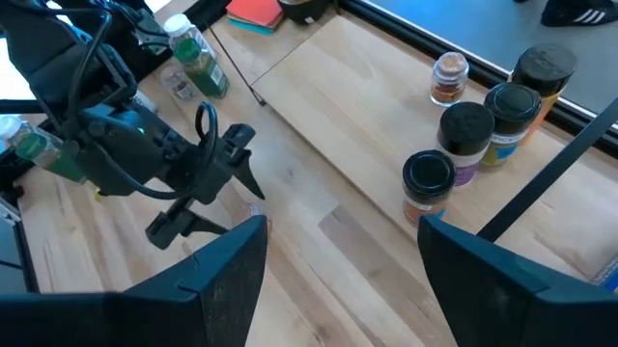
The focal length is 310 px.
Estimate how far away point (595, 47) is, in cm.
128.0
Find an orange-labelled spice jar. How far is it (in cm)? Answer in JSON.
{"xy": [428, 167], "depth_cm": 27.1}
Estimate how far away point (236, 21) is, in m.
0.668
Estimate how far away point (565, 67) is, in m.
0.270
